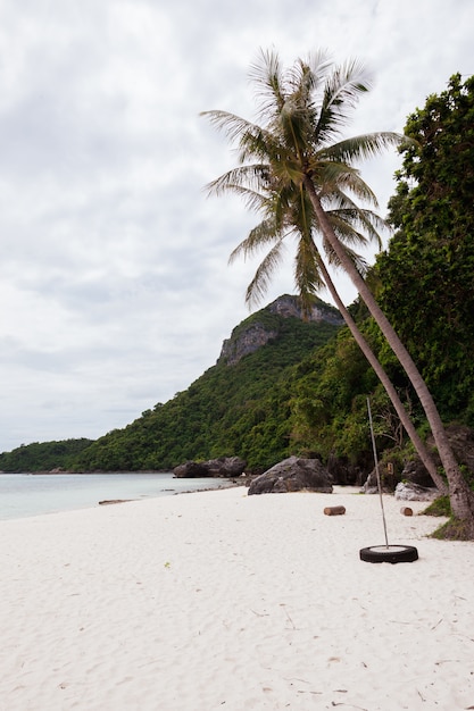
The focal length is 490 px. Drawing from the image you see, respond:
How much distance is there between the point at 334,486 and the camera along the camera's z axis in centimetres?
2512

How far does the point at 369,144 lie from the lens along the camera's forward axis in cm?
998

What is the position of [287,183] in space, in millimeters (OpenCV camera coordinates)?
(1086, -3740, 10547)

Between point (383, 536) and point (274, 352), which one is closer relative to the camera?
point (383, 536)

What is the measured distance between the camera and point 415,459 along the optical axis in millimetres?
16172

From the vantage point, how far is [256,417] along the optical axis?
179ft

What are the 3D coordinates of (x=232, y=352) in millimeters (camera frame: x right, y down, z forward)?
(-747, -467, 79812)

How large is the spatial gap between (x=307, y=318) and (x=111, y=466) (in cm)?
6774

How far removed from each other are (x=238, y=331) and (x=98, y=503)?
2154 inches

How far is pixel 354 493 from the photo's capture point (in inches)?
760

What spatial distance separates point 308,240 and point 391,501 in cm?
871

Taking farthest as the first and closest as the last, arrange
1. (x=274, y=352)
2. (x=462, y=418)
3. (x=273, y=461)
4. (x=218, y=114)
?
(x=274, y=352), (x=273, y=461), (x=462, y=418), (x=218, y=114)

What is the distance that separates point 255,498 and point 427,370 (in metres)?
7.76

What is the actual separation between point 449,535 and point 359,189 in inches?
272

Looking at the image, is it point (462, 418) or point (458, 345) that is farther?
point (462, 418)

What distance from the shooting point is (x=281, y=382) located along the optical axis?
55719mm

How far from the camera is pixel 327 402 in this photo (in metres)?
27.0

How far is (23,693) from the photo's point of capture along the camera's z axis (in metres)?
3.58

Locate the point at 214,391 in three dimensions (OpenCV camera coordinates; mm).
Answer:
(-3415, 5378, 72938)

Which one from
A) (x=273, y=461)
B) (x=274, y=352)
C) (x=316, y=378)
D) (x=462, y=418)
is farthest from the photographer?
(x=274, y=352)

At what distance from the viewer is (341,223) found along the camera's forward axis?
12.0m

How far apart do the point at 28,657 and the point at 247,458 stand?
51.2 m
